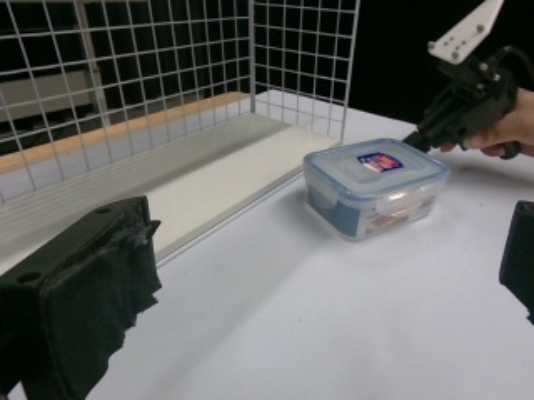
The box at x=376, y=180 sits 31.0 cm from the camera.
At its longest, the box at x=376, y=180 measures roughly 13.4 cm.
